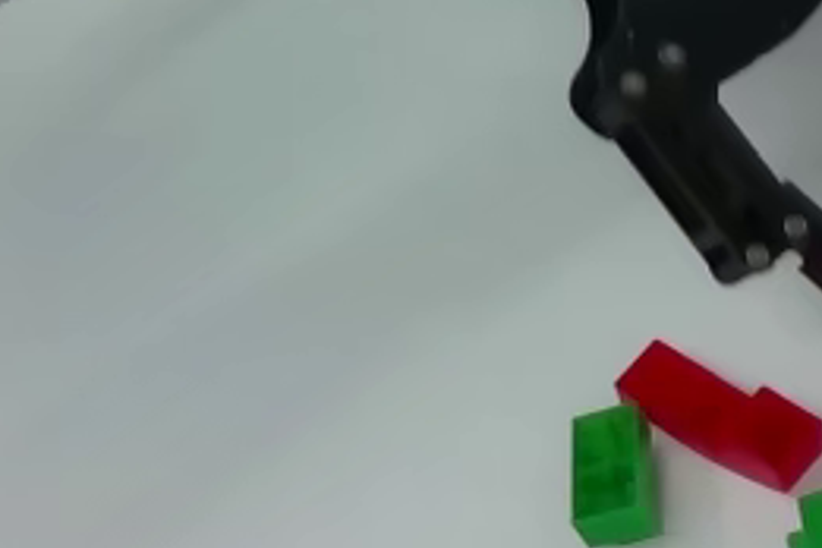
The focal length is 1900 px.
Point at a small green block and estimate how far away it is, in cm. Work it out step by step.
Pixel: (615, 489)
Edges: (575, 480), (653, 470)
Apparent span = √((653 − 575)² + (480 − 470)²) = 79 px
Physical span ≈ 1.8 cm
Distance = focal length × physical span / apparent span = 1900 × 1.8 / 79 = 43.3 cm
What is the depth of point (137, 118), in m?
0.69
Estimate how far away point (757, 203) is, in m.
0.40
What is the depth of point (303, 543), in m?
0.48
